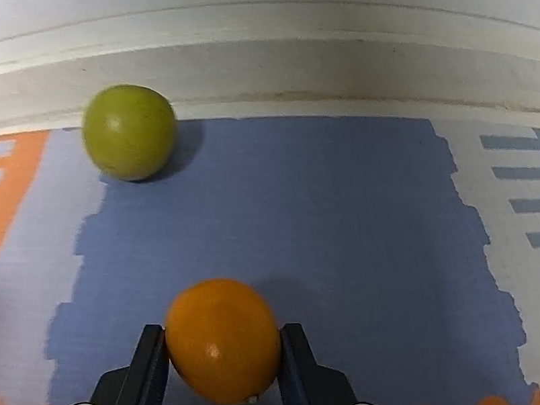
For the green apple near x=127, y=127 versus the small orange near x=221, y=333, the bigger one in real life is the green apple.
to get centred horizontally in the frame, the green apple needs to go right.
direction to move the small orange near x=221, y=333 to reach the green apple, left or right: left
Along the image's vertical axis, the small orange near x=221, y=333 is displaced from the green apple in this direction: down.
Relative to the green apple, the small orange near x=221, y=333 in camera depth is closer.
